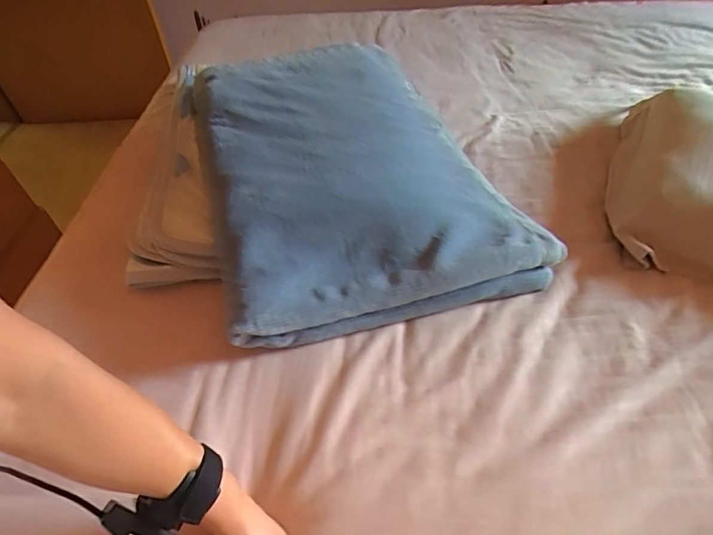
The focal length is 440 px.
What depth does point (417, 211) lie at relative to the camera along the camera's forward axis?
633mm

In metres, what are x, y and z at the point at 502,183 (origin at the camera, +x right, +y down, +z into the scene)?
(0.269, -0.154, 0.809)

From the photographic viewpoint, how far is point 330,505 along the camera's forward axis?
0.449 metres

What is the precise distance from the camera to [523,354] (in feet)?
1.830

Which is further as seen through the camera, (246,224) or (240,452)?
(246,224)

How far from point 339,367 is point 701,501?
40.2 centimetres

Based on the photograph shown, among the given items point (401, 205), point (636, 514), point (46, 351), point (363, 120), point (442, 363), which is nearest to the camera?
point (46, 351)

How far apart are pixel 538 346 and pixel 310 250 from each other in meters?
0.325

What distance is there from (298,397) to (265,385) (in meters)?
0.044

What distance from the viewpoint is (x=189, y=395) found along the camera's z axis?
20.87 inches

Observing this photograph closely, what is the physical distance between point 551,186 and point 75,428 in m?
0.759

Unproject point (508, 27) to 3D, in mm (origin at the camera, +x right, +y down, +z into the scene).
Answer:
(461, -727, 1329)

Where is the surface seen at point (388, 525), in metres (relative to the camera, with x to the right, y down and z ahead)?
(0.031, 0.256, 0.436)

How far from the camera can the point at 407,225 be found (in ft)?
2.023

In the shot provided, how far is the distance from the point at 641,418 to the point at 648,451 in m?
0.038

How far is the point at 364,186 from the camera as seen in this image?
26.05 inches

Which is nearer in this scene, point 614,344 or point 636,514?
point 636,514

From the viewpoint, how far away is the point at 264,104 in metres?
0.831

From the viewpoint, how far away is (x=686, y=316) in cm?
59.2

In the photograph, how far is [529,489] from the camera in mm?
453

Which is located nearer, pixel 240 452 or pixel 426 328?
pixel 240 452

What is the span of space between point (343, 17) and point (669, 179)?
3.870 feet

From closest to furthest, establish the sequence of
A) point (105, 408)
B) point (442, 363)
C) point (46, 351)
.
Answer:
point (46, 351) → point (105, 408) → point (442, 363)
